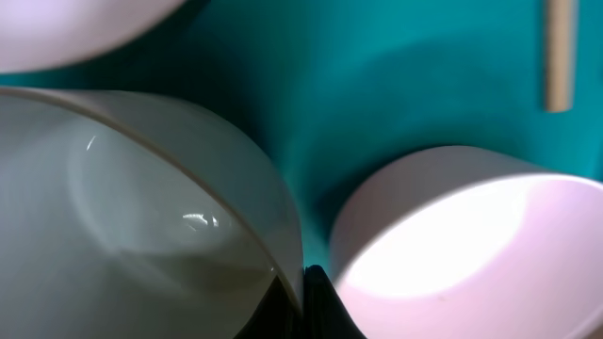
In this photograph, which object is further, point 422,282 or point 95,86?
point 422,282

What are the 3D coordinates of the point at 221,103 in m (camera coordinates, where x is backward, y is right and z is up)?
(-0.114, -0.030, 0.025)

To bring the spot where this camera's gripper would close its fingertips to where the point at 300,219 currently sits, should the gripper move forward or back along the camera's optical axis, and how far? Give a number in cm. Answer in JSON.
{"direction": "forward", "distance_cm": 4.6}

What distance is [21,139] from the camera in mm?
98

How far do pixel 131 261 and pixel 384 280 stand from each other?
12.3cm

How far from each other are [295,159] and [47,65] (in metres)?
0.086

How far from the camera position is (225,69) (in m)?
0.109

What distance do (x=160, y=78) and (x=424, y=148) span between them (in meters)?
0.108

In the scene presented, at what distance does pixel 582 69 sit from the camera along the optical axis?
118mm

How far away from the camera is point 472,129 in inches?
5.05

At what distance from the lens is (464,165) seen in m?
0.108

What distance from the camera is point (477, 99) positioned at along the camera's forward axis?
12.2 cm

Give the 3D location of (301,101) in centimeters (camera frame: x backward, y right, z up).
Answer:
(-11.7, -0.1, 2.7)

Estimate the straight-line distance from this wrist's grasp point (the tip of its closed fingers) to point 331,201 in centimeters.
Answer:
5.2

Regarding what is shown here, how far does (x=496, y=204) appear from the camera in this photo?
0.139m

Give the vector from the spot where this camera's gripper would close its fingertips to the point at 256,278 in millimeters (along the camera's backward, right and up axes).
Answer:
(-43, -20, -15)

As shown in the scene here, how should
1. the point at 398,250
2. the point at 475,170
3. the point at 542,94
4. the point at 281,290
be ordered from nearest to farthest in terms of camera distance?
the point at 281,290, the point at 475,170, the point at 542,94, the point at 398,250

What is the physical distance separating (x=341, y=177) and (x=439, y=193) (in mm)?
48

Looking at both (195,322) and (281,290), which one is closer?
(281,290)

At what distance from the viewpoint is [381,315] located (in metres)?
0.152

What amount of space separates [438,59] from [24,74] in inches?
5.77

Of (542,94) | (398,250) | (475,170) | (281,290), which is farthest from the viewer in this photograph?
(398,250)

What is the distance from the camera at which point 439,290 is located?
0.164 meters

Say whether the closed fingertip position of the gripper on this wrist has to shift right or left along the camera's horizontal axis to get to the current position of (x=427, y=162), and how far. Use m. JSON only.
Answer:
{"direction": "right", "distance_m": 0.050}

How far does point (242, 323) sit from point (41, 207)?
9.0cm

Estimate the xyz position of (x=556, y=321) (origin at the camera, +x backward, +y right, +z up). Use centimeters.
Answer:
(-13.1, 11.0, -6.5)
